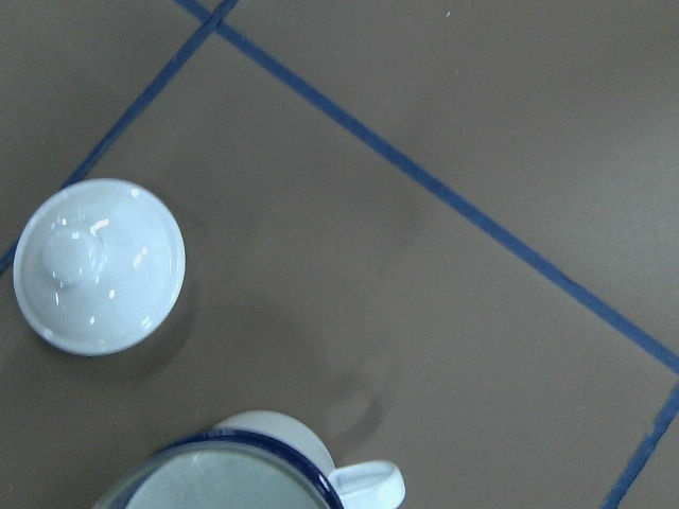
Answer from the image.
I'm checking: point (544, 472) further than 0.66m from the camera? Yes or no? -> No
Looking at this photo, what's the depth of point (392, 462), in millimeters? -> 300
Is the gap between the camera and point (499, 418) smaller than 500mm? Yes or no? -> Yes
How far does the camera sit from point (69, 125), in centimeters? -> 33.8
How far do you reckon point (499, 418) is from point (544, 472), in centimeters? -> 4.1
